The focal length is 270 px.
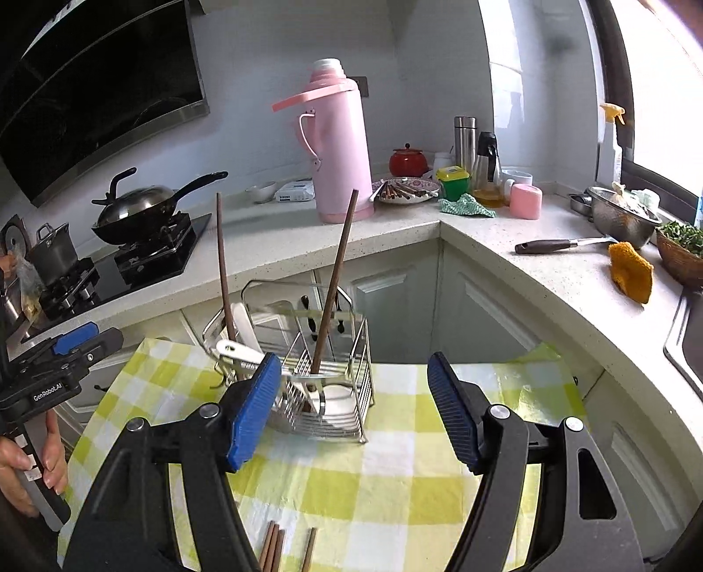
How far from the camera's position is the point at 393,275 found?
62.1cm

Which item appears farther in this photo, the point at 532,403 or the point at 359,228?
the point at 359,228

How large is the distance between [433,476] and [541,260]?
36.9 cm

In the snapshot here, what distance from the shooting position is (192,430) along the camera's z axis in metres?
0.06

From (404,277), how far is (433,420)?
38.9 centimetres

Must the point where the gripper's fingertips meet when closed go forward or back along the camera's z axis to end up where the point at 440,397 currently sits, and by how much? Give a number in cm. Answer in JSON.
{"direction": "back", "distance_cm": 3.0}

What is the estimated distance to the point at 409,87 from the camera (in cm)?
81.3

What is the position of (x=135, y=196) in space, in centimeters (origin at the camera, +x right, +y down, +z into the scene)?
(-59.2, -25.4, 52.3)

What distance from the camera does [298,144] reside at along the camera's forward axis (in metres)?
0.90

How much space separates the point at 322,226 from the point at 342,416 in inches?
16.68

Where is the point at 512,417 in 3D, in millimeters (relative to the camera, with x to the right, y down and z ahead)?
(50, 40, 69)

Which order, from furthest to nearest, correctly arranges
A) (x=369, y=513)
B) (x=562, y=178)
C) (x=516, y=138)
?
(x=562, y=178) > (x=516, y=138) > (x=369, y=513)

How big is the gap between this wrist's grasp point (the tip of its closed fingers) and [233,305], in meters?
0.20

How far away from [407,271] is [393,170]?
46.3cm

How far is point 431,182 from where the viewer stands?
68.2 cm

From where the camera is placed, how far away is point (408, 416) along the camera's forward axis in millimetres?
305

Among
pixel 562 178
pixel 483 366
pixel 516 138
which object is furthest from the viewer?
pixel 562 178

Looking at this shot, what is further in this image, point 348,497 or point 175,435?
point 348,497

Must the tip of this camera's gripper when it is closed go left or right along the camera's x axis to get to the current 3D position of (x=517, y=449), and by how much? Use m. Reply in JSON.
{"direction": "right", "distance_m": 0.045}

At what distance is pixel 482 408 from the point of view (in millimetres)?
77

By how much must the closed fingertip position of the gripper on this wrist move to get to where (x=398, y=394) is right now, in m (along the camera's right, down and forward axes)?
(0.058, 0.100, 0.205)

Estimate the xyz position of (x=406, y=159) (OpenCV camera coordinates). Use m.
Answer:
(0.181, -0.450, 0.841)

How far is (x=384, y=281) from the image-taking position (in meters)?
0.62

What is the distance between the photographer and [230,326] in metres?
0.26

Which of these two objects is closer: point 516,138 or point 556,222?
point 556,222

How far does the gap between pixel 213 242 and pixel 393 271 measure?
45.4 centimetres

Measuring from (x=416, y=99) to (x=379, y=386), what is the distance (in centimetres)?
97.7
